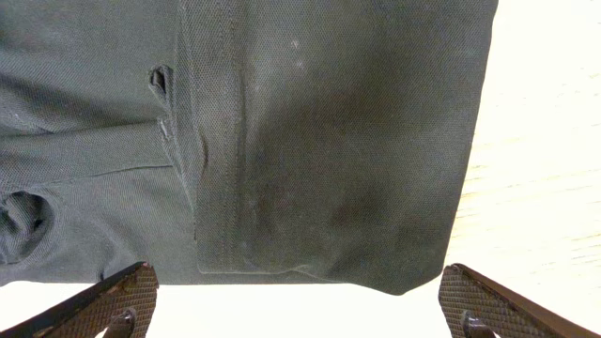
[request] Is the black garment at pixel (295, 187) beyond where the jaws end up after a 0.11 meters advance along their pointing direction?
[reply] No.
[request] What lateral offset separates the black garment at pixel (295, 187) from the gripper's fingertips? (Unit: m)
[reply] 0.002 meters to the left.
